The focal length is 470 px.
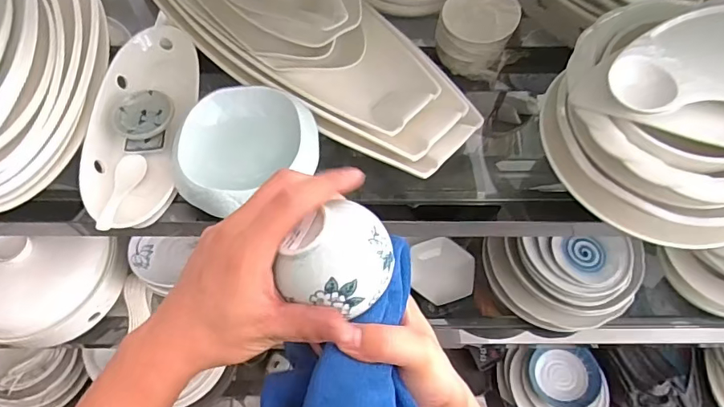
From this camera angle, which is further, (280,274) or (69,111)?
(69,111)

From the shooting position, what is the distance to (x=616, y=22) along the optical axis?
2.072ft

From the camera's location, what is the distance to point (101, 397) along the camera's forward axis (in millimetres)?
284

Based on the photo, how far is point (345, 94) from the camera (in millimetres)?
689

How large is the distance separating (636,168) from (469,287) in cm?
44.2

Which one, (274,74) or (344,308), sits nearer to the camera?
(344,308)

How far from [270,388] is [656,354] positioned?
1.375 metres

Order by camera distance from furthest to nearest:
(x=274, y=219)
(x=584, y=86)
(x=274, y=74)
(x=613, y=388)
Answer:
(x=613, y=388)
(x=274, y=74)
(x=584, y=86)
(x=274, y=219)

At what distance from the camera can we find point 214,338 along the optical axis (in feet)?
0.939

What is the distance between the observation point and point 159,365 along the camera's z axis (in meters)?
0.282

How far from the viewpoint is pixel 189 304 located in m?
0.288

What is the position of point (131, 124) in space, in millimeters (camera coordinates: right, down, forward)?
(-325, -110, 657)

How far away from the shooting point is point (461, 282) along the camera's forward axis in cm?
93.9

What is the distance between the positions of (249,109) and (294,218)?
357 millimetres

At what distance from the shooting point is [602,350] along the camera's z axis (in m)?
1.306

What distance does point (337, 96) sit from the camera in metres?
0.689

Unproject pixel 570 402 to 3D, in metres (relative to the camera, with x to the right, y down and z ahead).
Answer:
(0.536, 0.514, 1.240)

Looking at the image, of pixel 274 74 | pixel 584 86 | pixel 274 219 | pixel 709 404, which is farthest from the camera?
pixel 709 404

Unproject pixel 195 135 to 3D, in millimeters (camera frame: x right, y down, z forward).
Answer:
(-212, -86, 596)

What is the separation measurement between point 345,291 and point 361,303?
1.7cm

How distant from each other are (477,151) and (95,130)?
89.7cm

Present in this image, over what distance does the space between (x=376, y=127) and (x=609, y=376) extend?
41.80 inches

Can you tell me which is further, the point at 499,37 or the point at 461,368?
the point at 461,368
